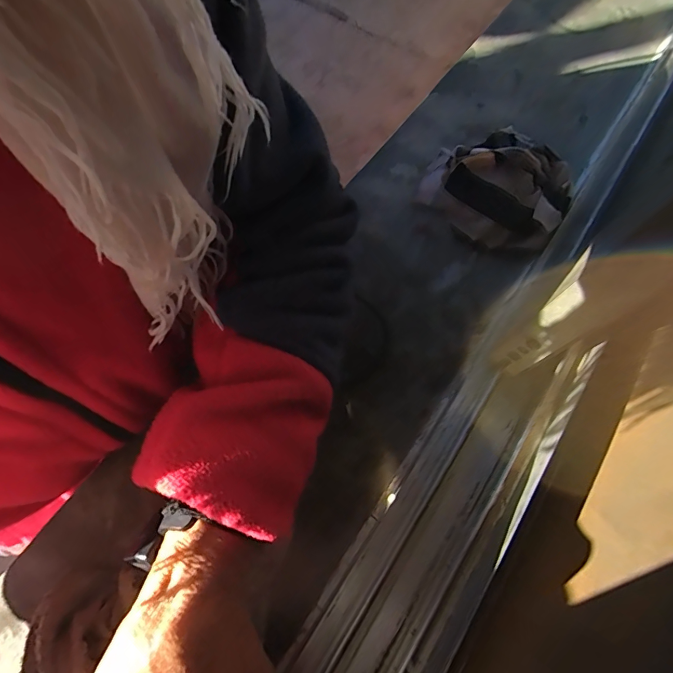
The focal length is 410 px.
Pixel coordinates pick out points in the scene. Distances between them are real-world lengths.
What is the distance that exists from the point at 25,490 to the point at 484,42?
0.63 m

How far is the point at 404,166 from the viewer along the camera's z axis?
1.386 feet

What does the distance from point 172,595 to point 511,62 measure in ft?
2.04

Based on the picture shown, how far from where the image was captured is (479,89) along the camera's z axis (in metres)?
0.48

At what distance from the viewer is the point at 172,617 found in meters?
0.17

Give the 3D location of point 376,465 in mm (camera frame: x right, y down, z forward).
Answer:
(30, 98, 312)

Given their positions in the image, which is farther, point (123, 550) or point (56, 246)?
point (123, 550)

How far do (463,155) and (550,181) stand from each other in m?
0.08

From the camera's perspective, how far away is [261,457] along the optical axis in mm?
196

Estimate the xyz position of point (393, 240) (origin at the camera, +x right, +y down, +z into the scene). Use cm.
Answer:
(5.6, -9.3, 39.6)

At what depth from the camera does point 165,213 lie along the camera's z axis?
15.3 centimetres

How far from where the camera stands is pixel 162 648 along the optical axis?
0.16 metres

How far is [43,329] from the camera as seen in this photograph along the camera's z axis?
168mm

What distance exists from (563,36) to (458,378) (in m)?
0.46

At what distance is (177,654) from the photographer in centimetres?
16.6

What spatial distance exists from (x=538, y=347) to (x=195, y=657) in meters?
0.25

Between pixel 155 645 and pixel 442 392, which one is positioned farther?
pixel 442 392

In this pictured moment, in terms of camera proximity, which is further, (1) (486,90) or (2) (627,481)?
(1) (486,90)

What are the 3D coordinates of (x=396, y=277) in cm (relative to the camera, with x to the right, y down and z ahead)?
(5.6, -5.5, 38.0)

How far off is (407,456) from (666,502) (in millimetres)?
185

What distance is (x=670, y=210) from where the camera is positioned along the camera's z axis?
0.31 metres

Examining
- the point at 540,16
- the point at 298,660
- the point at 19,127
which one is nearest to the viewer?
the point at 19,127

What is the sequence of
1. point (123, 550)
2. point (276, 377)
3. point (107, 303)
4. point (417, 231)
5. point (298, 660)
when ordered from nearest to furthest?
point (107, 303)
point (276, 377)
point (298, 660)
point (123, 550)
point (417, 231)
